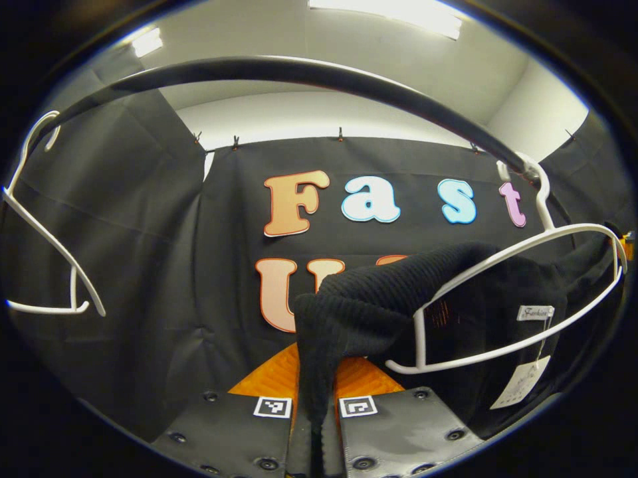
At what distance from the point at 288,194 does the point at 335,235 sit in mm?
297

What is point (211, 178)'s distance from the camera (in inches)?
37.80

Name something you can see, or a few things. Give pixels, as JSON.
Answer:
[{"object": "sewn label", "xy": [535, 313]}, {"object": "black knit garment", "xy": [376, 299]}, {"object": "empty white hanger", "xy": [56, 243]}, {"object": "black rail", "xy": [290, 70]}, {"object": "paper tag", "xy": [518, 384]}]

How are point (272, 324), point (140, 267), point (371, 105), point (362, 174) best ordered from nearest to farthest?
point (140, 267) < point (272, 324) < point (362, 174) < point (371, 105)

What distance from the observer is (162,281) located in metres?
0.62

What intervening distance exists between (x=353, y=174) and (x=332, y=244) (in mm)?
394

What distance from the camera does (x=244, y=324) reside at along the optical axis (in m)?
0.80

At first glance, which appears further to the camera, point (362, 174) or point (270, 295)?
point (362, 174)

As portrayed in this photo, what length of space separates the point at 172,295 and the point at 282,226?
0.55m

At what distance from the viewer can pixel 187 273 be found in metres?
0.74

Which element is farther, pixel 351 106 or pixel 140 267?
pixel 351 106

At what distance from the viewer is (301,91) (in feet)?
5.74

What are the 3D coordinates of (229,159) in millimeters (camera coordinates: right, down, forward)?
(-480, -493, 1000)

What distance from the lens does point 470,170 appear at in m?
0.82

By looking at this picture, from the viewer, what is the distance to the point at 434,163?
0.91m

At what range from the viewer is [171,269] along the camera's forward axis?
673mm

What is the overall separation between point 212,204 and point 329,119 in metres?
1.27

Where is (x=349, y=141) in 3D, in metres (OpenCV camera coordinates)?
(0.165, -0.587, 1.004)
